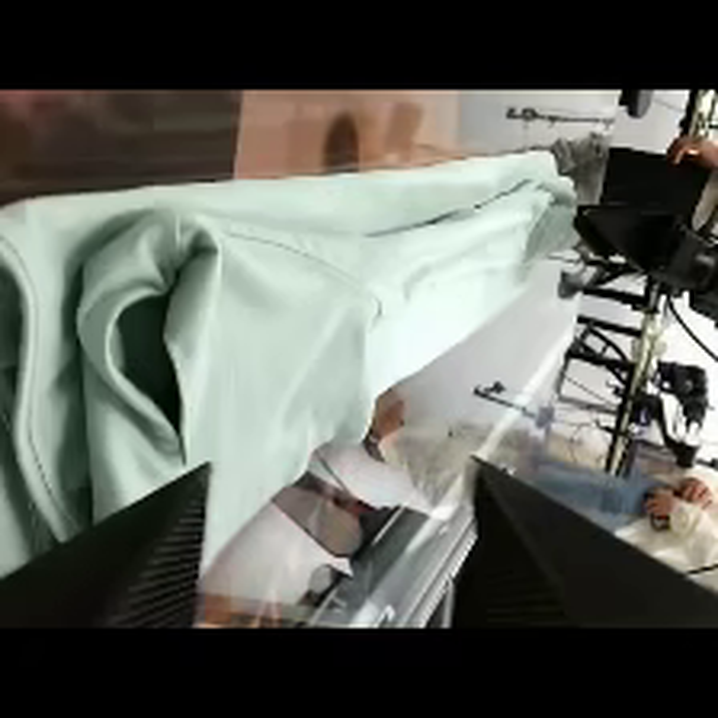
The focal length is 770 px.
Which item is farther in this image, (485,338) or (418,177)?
(485,338)

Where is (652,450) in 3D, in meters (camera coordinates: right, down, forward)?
(1.124, 0.280, 2.723)

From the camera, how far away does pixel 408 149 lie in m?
0.472

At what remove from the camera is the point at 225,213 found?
0.302 meters

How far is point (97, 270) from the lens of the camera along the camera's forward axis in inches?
9.23

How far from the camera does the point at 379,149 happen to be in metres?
0.436

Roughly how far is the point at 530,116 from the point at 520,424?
1.530ft

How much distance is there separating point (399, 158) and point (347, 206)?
8.4cm

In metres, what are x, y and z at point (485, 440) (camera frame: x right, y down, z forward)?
(0.173, 0.080, 0.883)

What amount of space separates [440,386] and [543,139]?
0.913 ft

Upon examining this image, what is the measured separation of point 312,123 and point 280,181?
0.039 meters

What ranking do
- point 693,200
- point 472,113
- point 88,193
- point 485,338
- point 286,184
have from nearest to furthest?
1. point 88,193
2. point 286,184
3. point 472,113
4. point 485,338
5. point 693,200

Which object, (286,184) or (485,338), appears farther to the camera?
(485,338)

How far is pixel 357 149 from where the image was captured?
41.1cm

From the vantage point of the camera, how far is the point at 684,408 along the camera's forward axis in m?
2.882

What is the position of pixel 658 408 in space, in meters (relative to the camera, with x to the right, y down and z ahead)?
(1.178, 0.136, 2.797)

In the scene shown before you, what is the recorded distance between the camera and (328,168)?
389mm

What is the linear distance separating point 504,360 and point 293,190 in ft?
1.862

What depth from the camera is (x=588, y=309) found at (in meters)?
2.988

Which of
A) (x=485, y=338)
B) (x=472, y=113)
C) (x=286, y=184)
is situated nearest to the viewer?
(x=286, y=184)

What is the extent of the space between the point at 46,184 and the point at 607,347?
9.643 feet

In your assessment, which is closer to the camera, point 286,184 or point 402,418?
point 286,184

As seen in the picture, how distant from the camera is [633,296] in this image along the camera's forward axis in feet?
8.574
